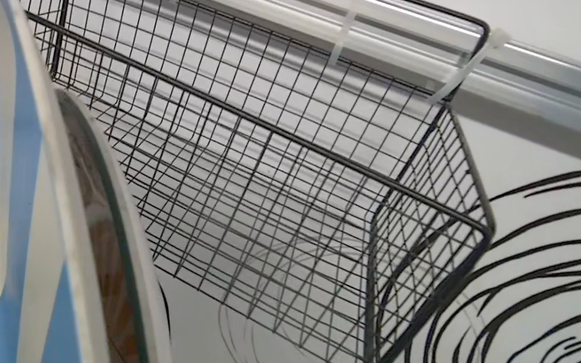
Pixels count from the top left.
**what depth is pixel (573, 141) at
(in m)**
0.389

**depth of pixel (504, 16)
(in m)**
0.359

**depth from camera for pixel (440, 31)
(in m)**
0.335

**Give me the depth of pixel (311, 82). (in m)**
0.364

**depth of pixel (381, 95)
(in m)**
0.360

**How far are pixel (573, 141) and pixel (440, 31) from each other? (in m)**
0.115

